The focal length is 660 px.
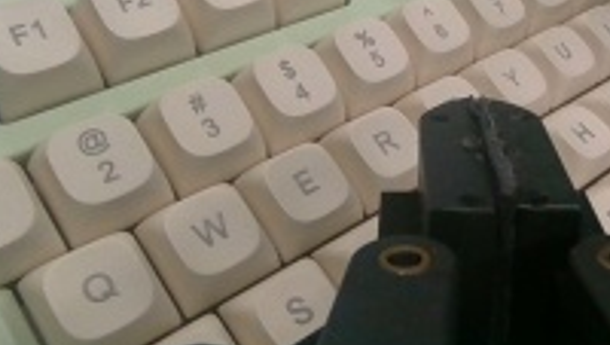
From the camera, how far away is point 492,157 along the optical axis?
82mm

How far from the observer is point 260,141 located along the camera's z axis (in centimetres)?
12.4

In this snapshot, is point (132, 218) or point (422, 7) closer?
point (132, 218)

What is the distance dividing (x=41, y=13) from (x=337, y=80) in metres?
0.054

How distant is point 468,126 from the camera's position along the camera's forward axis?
91mm

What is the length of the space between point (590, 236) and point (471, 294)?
16 mm

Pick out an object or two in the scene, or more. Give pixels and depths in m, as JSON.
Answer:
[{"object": "letter keys", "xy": [215, 224], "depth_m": 0.113}]

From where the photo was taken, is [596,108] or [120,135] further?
[596,108]

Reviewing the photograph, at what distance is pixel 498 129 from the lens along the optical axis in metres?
0.088

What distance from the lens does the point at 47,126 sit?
0.122 m

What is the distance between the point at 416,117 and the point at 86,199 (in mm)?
63

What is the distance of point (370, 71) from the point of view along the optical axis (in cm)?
13.3

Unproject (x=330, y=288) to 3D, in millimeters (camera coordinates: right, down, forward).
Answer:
(5, 19, 111)

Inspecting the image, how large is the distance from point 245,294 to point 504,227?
0.049 meters

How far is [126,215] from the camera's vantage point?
113mm

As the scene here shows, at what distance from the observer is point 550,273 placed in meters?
0.075

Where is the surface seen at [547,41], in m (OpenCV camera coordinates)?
(0.059, -0.032, 0.152)

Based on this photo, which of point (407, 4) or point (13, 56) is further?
point (407, 4)
